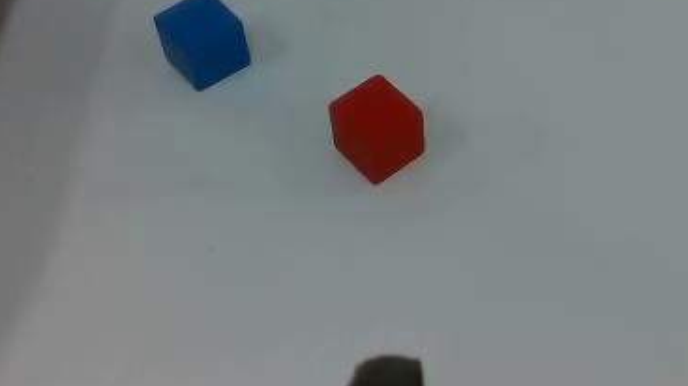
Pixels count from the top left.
Which would a vertical shutter slit moving right-to-left across the frame expose first, the small blue block seen at (201, 34) or the red block seen at (375, 118)? Answer: The red block
If I flick the small blue block seen at (201, 34) sideways toward whichever left-or-right border of the image is farthest, does it go right or left? Answer: Right
If a waterline drawn on the image rose steadily from its bottom edge, which of the small blue block seen at (201, 34) or the red block seen at (375, 118) would it reach first? Answer: The red block
